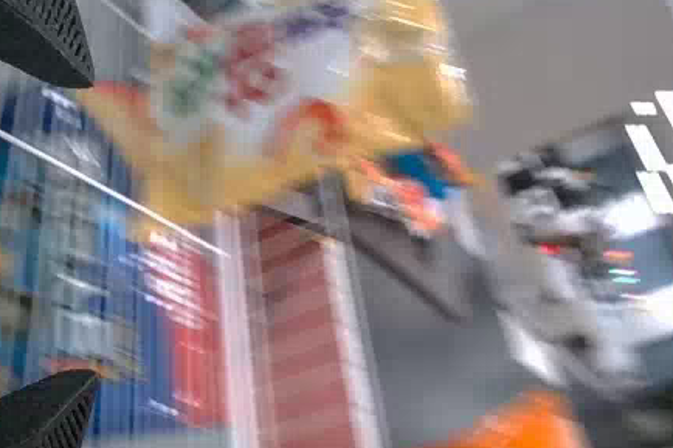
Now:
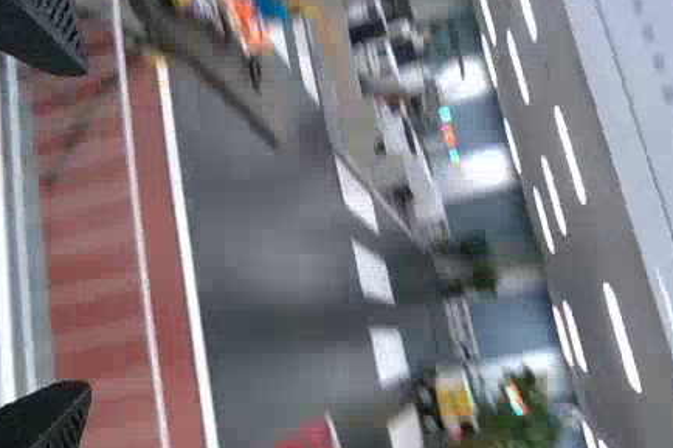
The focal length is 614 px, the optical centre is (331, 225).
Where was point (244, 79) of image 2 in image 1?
[415, 257]
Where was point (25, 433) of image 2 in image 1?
on the gripper
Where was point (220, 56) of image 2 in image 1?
[391, 241]
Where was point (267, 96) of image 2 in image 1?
[437, 271]
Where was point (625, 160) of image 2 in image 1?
out of view
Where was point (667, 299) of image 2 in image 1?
out of view
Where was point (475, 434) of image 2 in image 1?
out of view
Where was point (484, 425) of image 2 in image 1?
out of view
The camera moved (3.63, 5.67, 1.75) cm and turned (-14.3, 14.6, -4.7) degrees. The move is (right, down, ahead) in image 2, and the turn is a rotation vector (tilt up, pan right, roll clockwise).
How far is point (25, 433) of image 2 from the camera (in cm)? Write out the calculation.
Same point in image 1: it moves with the camera, so can't triangulate
Estimated depth ≈ 13.0 cm
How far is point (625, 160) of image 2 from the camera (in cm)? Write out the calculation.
Same point in image 1: out of view, so can't triangulate
Estimated depth ≈ 27.9 cm
